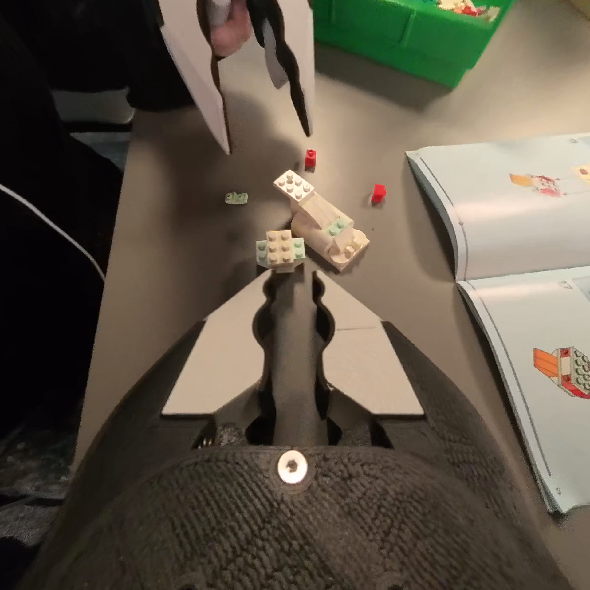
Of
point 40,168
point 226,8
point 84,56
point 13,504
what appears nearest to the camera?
point 226,8

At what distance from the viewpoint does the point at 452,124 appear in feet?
0.740

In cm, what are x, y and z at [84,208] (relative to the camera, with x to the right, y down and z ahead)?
(-19.8, -8.2, 23.4)

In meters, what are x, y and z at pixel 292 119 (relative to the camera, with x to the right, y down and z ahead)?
(-0.003, -0.164, 0.231)

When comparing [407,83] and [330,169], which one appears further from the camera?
[407,83]

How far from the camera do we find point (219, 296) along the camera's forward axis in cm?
16.9

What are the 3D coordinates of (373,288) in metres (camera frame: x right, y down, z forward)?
(0.054, -0.004, 0.169)

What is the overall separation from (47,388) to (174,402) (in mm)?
250

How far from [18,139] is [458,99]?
36.8cm

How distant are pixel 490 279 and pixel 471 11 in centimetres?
32.2

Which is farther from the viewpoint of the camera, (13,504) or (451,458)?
(13,504)

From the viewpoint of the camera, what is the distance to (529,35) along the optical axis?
0.275 m

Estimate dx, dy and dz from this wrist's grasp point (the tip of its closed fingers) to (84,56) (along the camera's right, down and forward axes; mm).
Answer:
(-196, -210, 78)

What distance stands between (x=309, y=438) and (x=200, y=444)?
94 millimetres

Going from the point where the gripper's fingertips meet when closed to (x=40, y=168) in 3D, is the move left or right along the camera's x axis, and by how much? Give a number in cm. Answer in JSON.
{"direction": "left", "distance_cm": 20.0}

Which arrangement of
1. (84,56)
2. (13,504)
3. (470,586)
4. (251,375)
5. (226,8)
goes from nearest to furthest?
(470,586)
(251,375)
(226,8)
(84,56)
(13,504)

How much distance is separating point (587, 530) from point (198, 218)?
0.943 feet

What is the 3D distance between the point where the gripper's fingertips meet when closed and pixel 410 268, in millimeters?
85

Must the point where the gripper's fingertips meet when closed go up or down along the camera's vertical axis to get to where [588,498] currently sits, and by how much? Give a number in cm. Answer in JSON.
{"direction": "down", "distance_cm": 11.6}

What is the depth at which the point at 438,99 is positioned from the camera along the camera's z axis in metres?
0.238

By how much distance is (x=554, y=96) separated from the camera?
0.237m

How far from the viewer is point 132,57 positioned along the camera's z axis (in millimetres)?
218

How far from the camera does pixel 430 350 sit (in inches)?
6.04

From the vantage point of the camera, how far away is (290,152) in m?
0.216

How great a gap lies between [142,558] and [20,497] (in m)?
0.386

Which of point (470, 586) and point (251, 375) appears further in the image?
point (251, 375)

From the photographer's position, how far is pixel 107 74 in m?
0.244
